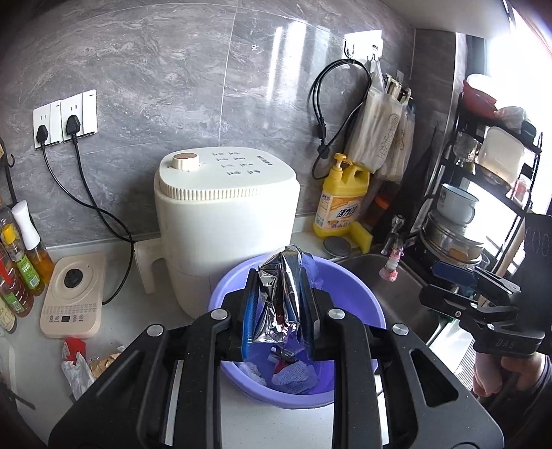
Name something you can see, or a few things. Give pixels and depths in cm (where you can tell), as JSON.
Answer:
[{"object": "purple bucket", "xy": [359, 304], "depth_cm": 24.5}, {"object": "crumpled silver foil wrapper", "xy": [281, 297], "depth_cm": 9.9}, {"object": "white cooker", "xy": [224, 214], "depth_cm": 23.1}, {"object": "cream induction plate", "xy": [74, 294]}]

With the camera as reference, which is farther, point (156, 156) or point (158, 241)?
point (156, 156)

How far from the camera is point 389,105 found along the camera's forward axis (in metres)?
0.435

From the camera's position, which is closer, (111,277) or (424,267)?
(111,277)

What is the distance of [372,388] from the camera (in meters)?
0.040

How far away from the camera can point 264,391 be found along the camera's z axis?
0.430 feet

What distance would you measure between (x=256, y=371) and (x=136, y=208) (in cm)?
40.5

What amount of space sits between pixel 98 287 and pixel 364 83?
808 millimetres

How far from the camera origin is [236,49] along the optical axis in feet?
1.021

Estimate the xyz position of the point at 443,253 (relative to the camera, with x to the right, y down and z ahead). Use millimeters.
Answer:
(458, 87, 442)

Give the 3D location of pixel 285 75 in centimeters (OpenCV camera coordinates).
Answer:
(2.1, -31.7, 38.2)

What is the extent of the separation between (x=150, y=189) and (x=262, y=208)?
294 millimetres

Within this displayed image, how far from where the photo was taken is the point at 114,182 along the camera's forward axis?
345 mm

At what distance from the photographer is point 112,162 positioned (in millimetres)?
323

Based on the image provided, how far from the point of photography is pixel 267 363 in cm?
28.4

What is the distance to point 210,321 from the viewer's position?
0.073 meters

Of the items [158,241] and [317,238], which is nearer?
[158,241]

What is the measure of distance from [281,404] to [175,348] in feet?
0.408
